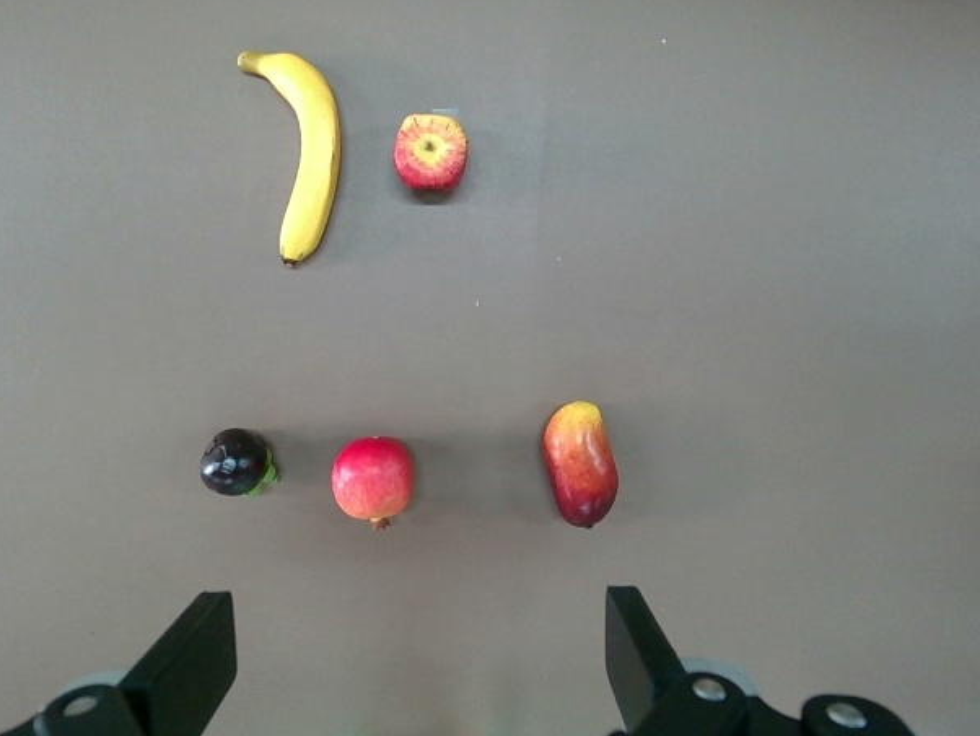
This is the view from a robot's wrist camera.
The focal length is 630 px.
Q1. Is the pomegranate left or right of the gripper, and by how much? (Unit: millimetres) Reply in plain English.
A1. Close to 73 mm to the left.

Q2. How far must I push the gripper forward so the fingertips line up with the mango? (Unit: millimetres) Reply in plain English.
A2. About 416 mm.

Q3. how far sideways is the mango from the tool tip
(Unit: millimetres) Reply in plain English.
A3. Roughly 117 mm to the right.

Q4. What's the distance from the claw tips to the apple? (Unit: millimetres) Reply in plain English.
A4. About 439 mm from the apple.

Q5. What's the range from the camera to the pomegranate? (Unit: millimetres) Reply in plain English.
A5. 567 mm.

